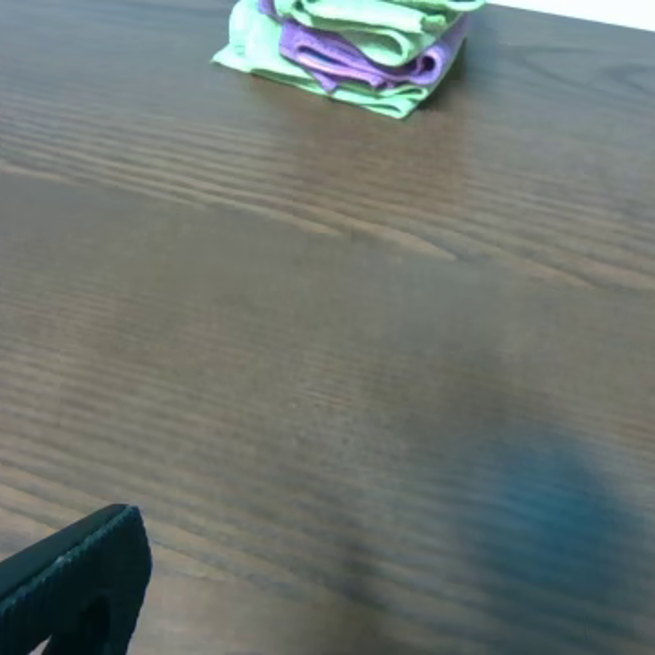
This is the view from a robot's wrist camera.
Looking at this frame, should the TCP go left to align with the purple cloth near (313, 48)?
yes
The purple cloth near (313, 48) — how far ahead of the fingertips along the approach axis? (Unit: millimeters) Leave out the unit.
342
